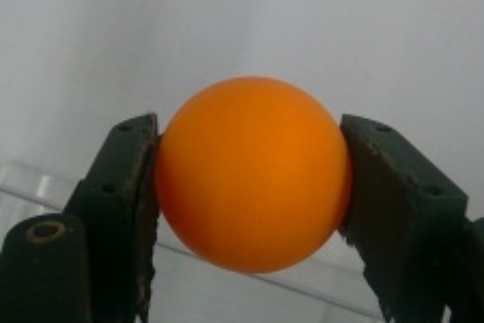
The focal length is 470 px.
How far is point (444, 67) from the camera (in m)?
0.265
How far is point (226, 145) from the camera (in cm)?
7.8
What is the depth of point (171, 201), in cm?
8.5
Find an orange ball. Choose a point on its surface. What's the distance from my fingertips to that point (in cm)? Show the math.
Where the fingertips would meet: at (248, 153), depth: about 11.4 cm
Orange ball: at (250, 162), depth: about 7.7 cm
Ahead = object depth - fingertip depth = 7.7 - 11.4 = -3.7 cm
Right of the fingertips: about -0.3 cm
Down from the fingertips: about -0.1 cm
Total distance = sqrt(ahead^2 + right^2 + down^2) = sqrt((-3.7)^2 + (-0.3)^2 + (-0.1)^2) = 3.7 cm
